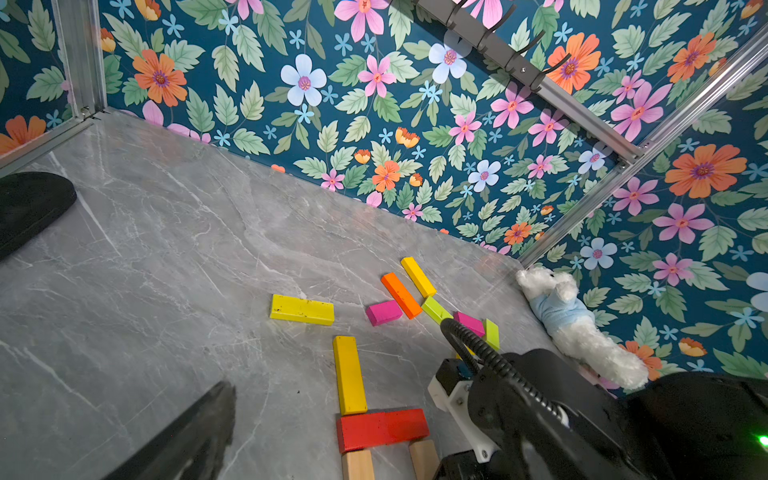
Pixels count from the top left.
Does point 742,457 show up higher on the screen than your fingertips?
No
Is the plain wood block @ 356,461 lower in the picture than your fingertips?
Yes
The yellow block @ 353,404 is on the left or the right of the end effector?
Left
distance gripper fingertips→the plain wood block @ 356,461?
25cm
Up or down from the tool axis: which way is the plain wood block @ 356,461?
Down
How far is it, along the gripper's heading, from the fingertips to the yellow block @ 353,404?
14cm
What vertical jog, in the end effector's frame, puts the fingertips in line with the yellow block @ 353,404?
Down 22cm
